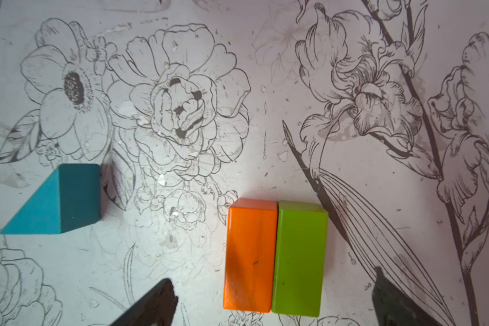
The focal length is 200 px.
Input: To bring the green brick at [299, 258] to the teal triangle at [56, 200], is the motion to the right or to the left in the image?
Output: left
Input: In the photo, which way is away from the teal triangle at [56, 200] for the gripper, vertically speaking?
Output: down
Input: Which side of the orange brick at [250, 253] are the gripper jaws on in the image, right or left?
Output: right
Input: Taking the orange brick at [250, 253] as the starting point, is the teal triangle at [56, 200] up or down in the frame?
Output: up
